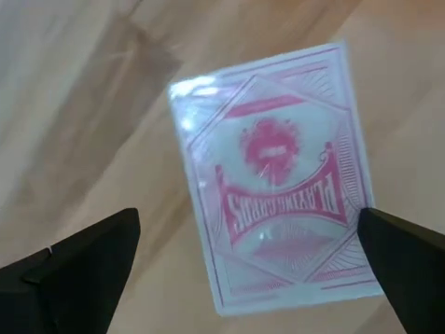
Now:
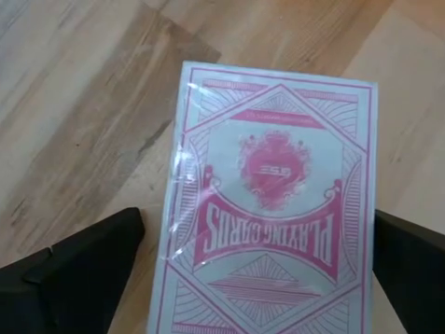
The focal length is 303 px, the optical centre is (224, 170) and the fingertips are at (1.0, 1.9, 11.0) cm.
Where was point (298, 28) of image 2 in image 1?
[265, 26]
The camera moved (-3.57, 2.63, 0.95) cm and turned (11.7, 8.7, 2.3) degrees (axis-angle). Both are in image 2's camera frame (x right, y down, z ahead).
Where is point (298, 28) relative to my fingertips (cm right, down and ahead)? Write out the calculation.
Same point in image 1: (265, 26)
Lens distortion: small
With the camera's turn undone = (265, 26) rotated by (-11.7, -8.7, -2.3) degrees = (213, 96)
Disparity in x = 213 − 298 = -85 px
Pixels from centre = 213 − 224 = -11 px
Depth = (focal length × move right − pixels from centre × move ahead) / disparity = (303 × (-3.57) − (-11) × 0.95) / (-85) = (-1081.71 − (-10.45)) / (-85) = -1071.26 / (-85) = 12.6 cm
Right of the camera = (x − centre x) × depth / focal length = (298 − 224) × 12.6 / 303 = 3.1 cm
Down from the camera = (y − centre y) × depth / focal length = (28 − 170) × 12.6 / 303 = -5.9 cm
Offset = (right, down, depth) − fingertips = (3.1, -5.9, 12.6) − (1.0, 1.9, 11.0) = (2.1, -7.8, 1.6) cm
Would closing now pinch that exact spot? no
